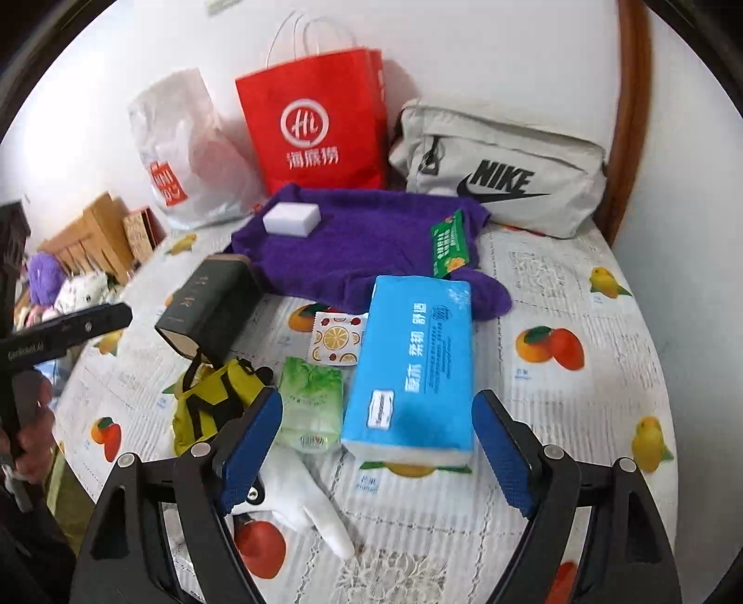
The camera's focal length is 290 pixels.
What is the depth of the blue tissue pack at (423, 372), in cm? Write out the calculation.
Real size ~ 8.5 cm
Edge pixels: (355, 370), (473, 375)
Size in the image = sqrt((473 - 355)**2 + (375 - 370)**2) = 118 px
Distance from the camera = focal length * real size / size in the image = 290 * 8.5 / 118 = 20.9 cm
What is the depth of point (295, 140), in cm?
40.5
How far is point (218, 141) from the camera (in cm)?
39.7
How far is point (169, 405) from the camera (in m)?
0.249
